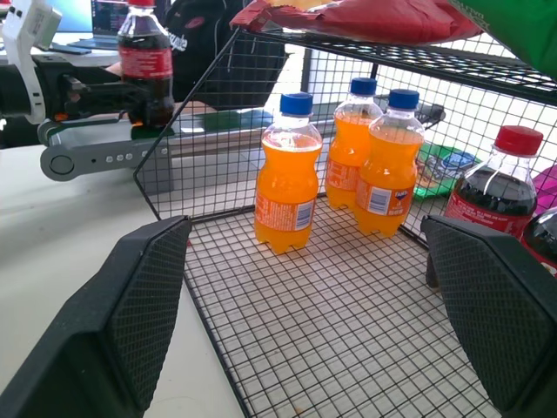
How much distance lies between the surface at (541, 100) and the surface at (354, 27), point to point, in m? about 0.130 m
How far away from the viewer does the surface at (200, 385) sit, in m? about 0.235 m
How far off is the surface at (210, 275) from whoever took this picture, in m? about 0.331 m
